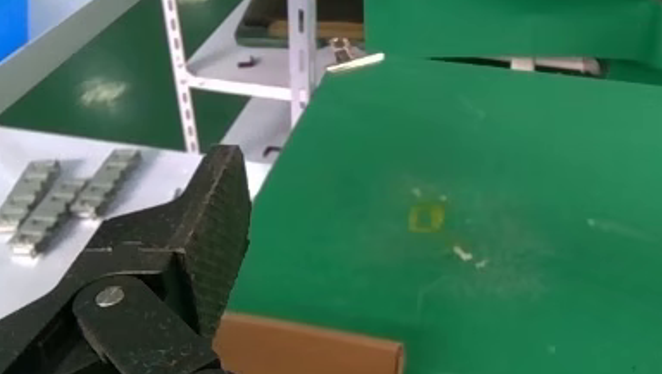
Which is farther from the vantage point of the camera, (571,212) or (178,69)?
(178,69)

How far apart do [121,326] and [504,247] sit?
0.599 metres

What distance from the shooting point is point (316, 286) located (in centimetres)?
64.4

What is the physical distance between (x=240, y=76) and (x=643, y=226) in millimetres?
1316

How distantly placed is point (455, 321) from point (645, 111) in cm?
40.4

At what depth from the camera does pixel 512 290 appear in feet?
2.089

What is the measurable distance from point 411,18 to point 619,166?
69.2cm

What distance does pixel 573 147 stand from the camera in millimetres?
788

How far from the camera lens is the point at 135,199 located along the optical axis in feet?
3.048

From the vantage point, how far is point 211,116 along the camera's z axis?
88.31 inches

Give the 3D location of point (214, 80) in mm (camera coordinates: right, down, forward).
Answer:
(-276, -263, 1861)

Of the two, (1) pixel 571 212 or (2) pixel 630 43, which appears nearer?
(1) pixel 571 212

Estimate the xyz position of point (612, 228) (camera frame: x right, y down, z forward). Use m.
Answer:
(0.269, 0.040, 0.694)

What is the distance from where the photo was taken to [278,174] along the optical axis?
0.755 meters

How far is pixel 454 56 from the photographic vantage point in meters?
1.396

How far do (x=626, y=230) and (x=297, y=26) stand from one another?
431mm

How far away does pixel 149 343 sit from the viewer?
0.337ft

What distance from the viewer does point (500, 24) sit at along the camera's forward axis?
1344 mm

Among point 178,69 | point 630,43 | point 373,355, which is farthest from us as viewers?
point 178,69

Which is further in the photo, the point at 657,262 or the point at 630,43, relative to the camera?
the point at 630,43

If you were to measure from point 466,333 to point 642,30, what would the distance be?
36.45 inches

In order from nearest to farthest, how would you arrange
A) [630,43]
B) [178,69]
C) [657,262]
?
[657,262], [630,43], [178,69]

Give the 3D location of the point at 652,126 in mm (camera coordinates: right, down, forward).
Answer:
(368, -68, 817)
